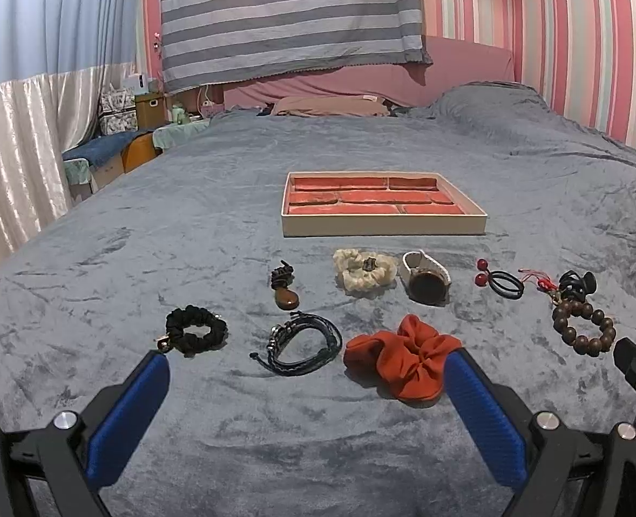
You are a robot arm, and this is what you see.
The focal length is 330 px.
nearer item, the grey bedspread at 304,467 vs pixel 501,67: the grey bedspread at 304,467
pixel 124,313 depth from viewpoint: 340 mm
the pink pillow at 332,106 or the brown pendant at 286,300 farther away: the pink pillow
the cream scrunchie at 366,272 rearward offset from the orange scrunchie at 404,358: 152 mm
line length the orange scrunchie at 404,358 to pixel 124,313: 308 mm
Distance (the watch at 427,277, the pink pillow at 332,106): 1719 mm
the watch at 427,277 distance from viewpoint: 356 mm
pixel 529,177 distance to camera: 751 mm
